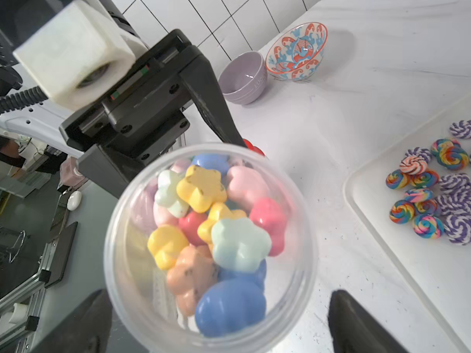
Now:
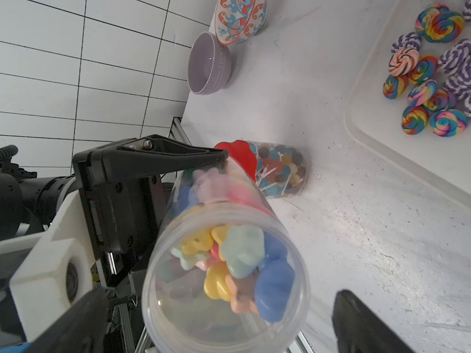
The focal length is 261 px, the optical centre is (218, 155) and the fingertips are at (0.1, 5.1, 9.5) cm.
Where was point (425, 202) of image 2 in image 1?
[382, 280]
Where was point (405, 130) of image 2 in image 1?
[391, 216]
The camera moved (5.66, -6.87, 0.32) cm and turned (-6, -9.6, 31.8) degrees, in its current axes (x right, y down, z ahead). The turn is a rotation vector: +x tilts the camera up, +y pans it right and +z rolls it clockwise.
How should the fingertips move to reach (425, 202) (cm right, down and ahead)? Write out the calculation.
Same point in image 1: (382, 280)
Lens distortion: small, but non-square pixels can throw off triangulation
Depth: about 25.1 cm
Right of the camera: about 20.0 cm
Down from the camera: about 4.2 cm
Offset = (right, down, depth) - fingertips = (20.0, 4.2, 25.1) - (0.1, 5.1, 9.5) = (19.9, -0.9, 15.6) cm
Would closing now pinch that exact spot? no
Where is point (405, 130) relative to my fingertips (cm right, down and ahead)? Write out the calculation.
Same point in image 1: (391, 216)
Lens distortion: small, but non-square pixels can throw off triangulation
Depth: about 26.3 cm
Right of the camera = (x - centre x) * depth / focal length = (405 - 218) * 26.3 / 261 = 18.8 cm
Down from the camera = (y - centre y) * depth / focal length = (130 - 155) * 26.3 / 261 = -2.5 cm
Offset = (right, down, depth) - fingertips = (18.8, -2.5, 26.3) - (0.1, 5.1, 9.5) = (18.7, -7.6, 16.8) cm
Would closing now pinch that exact spot? no
